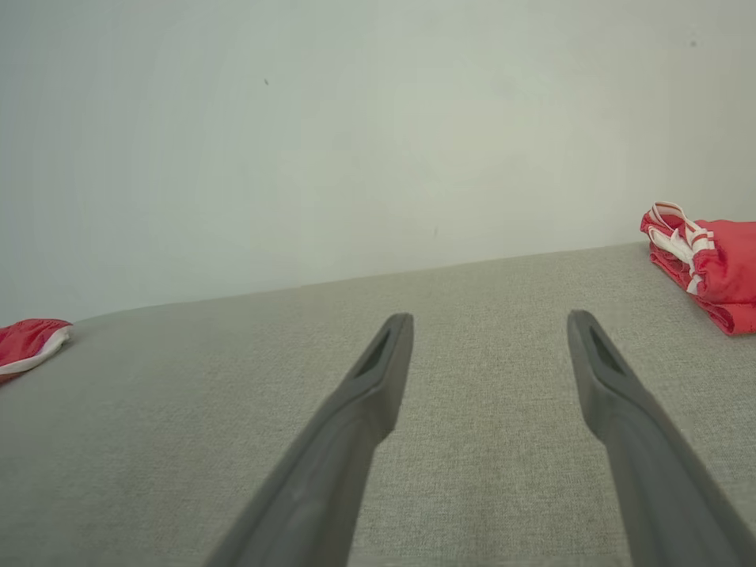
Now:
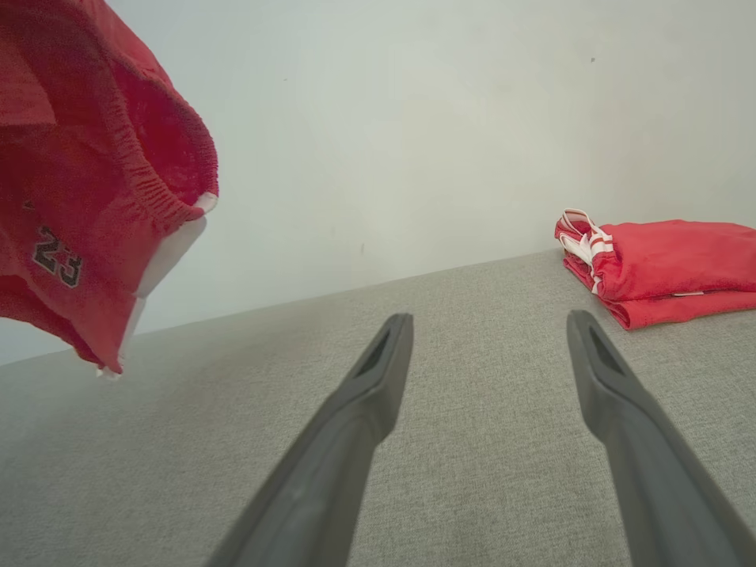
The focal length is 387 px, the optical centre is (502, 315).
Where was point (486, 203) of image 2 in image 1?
[565, 191]
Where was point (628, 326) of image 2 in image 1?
[731, 331]
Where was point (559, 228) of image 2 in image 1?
[646, 221]
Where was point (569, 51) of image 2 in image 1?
[670, 35]
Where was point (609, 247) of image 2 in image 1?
[712, 245]
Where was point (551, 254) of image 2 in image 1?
[635, 248]
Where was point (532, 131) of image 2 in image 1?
[621, 118]
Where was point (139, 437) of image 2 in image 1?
[237, 392]
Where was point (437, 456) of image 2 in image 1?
[527, 444]
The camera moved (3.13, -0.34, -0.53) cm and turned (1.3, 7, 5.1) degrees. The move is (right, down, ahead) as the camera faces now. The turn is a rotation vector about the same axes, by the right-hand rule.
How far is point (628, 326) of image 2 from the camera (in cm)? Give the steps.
In image 1: (731, 331)
Lens distortion: small
Corrected for the turn = (731, 331) rotated by (-1.3, -7, -5.1) degrees = (672, 321)
Shift in x = 672 - 628 = 44 px
Pixels from centre = 672 - 502 = 170 px
Depth = (focal length · move right - pixels from centre · move ahead) / shift = (387 · 3.13 - 170 · (-0.53)) / 44 = (1211.31 - (-90.1)) / 44 = 1301.41 / 44 = 29.6 cm
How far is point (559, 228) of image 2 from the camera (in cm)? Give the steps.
In image 1: (646, 221)
Lens distortion: small
Corrected for the turn = (646, 221) rotated by (-1.3, -7, -5.1) degrees = (586, 224)
Shift in x = 586 - 559 = 27 px
Pixels from centre = 586 - 502 = 84 px
Depth = (focal length · move right - pixels from centre · move ahead) / shift = (387 · 3.13 - 84 · (-0.53)) / 27 = (1211.31 - (-44.52)) / 27 = 1255.83 / 27 = 46.5 cm
